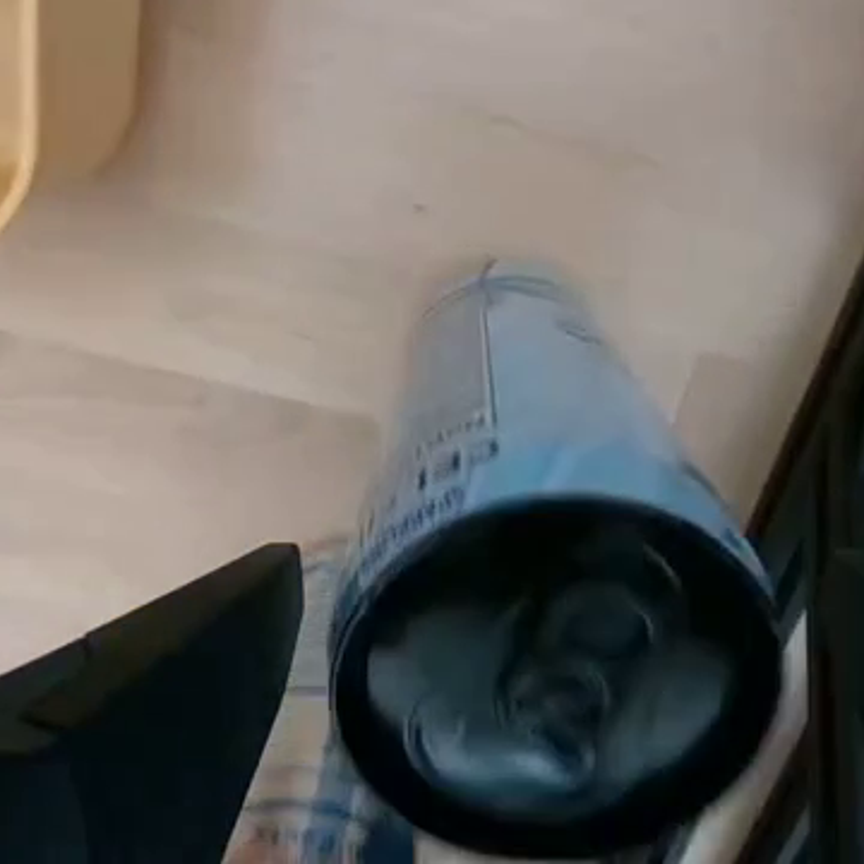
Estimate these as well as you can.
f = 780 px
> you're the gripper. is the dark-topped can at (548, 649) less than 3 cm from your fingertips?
Yes.
